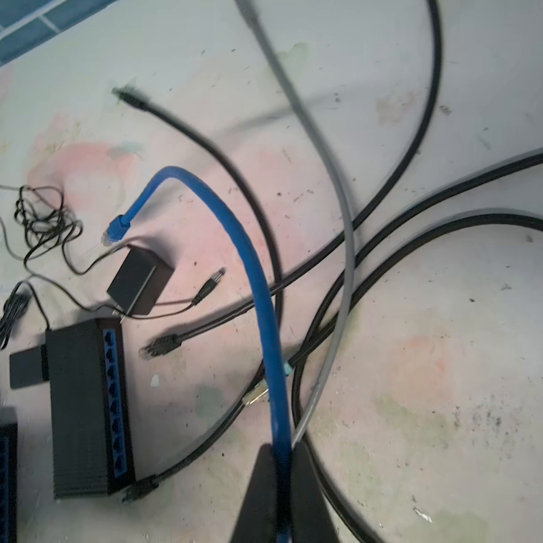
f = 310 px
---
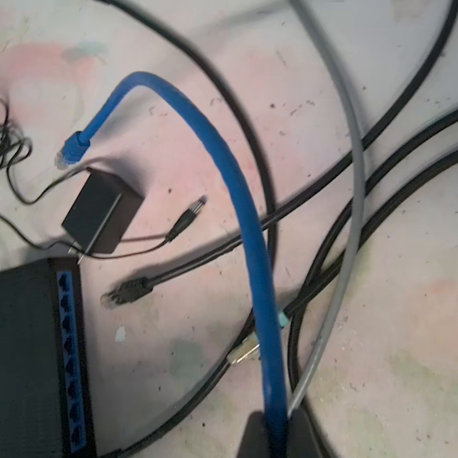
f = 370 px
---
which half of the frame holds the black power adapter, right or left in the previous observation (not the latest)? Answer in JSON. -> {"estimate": "left"}
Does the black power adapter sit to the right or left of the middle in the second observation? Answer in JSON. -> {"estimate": "left"}
